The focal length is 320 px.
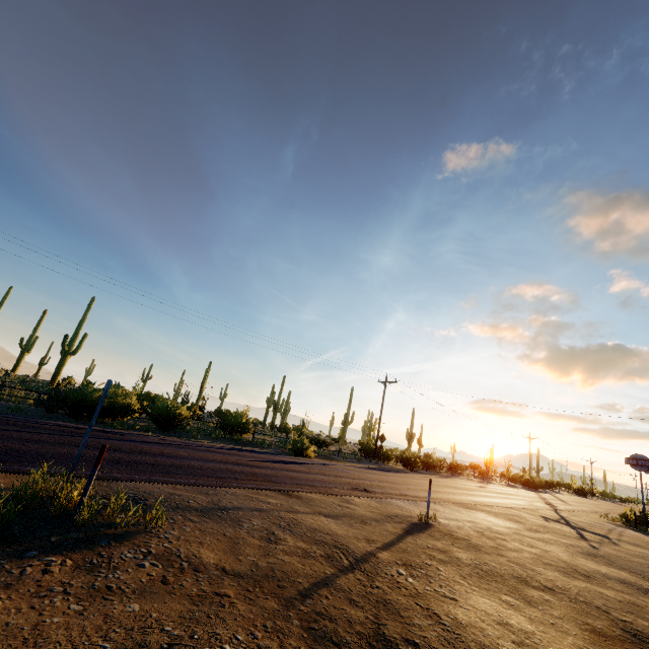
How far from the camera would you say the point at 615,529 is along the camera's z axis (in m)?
18.1

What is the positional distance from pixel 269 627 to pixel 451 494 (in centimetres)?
1625

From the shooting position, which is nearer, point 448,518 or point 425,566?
point 425,566

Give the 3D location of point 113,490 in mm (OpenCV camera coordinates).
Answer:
(-3752, 2942, 5758)

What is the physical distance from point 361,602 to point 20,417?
13.5 meters

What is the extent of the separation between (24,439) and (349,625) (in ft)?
29.2

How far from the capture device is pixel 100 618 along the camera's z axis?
2701 mm

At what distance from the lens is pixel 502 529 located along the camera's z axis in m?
10.4

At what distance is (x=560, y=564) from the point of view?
781cm

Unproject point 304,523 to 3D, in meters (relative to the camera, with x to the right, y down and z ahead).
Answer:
(-0.38, 3.81, 6.20)

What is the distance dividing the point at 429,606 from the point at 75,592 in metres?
3.96

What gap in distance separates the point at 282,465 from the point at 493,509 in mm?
9963

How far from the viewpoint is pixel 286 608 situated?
3436 millimetres

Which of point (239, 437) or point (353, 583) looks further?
point (239, 437)

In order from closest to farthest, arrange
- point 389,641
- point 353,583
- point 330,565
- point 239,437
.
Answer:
point 389,641, point 353,583, point 330,565, point 239,437

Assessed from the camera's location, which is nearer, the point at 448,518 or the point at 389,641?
the point at 389,641

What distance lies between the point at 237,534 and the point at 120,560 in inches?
73.2

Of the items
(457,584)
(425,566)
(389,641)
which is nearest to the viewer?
(389,641)

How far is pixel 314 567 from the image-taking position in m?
4.57

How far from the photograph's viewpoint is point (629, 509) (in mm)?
22891

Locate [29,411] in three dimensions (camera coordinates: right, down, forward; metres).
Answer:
(-12.56, 3.70, 13.84)

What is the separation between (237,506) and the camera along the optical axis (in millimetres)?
6367

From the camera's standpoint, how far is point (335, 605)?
12.1 ft
